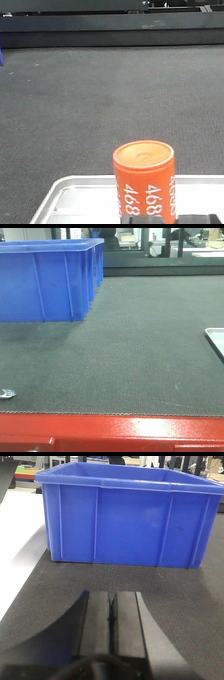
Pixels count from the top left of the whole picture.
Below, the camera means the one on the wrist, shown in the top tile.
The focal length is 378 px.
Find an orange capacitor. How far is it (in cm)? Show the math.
Position in the image: (145, 179)
Endpoints: (117, 190), (174, 190)
Span in the image = 174 - 117 = 57 px
Actual span ≈ 4.3 cm
Distance from the camera = focal length × actual span / span in the image = 378 × 4.3 / 57 = 28.5 cm
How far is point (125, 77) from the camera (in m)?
0.736
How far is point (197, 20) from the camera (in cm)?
94.9
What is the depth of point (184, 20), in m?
0.950
